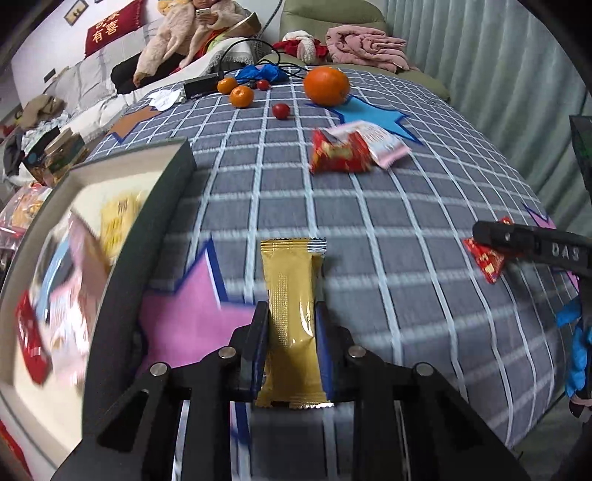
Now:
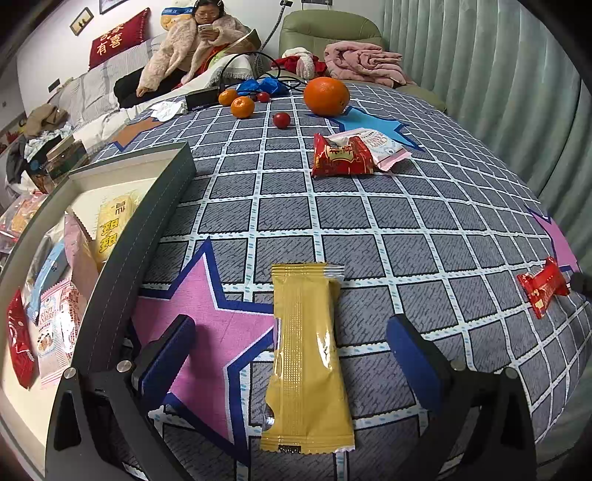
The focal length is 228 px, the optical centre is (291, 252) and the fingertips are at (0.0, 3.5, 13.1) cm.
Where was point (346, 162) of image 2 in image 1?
[344, 159]
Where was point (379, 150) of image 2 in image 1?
[378, 146]
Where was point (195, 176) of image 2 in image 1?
[195, 170]
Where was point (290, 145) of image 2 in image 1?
[289, 138]
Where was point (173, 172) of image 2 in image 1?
[174, 170]
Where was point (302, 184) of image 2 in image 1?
[300, 180]
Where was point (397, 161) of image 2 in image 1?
[396, 158]
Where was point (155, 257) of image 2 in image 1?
[160, 256]
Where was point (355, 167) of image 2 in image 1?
[353, 164]
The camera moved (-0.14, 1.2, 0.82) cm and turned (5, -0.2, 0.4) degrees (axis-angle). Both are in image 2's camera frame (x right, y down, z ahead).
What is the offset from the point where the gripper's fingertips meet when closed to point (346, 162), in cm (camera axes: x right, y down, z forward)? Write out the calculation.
In image 1: (344, 159)
Lens distortion: small
Without the rotation = (344, 159) rotated by (-5, 0.2, -0.4) degrees = (343, 181)
Parallax in y = 181 - 162 = 19 px
Pixels from centre = 181 - 252 = -71 px
Depth = (focal length * move down - pixels from centre * move ahead) / parallax = (228 * 1.2 - (-71) * 0.82) / 19 = (273.6 - (-58.22)) / 19 = 331.82 / 19 = 17.5 cm
Right of the camera ~ 4.5 cm
Down from the camera ~ -7.5 cm
Offset = (right, down, depth) - fingertips = (4.5, -7.5, 17.5) - (0.0, 3.5, 13.1) = (4.5, -11.0, 4.4) cm
Between the fingers? no
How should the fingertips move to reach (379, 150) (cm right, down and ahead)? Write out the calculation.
In image 1: (378, 146)
Lens distortion: too large to triangulate
Depth ~ 19.8 cm
Right of the camera ~ 8.7 cm
Down from the camera ~ -10.1 cm
Offset = (right, down, depth) - fingertips = (8.7, -10.1, 19.8) - (0.0, 3.5, 13.1) = (8.7, -13.6, 6.7) cm
Between the fingers? no
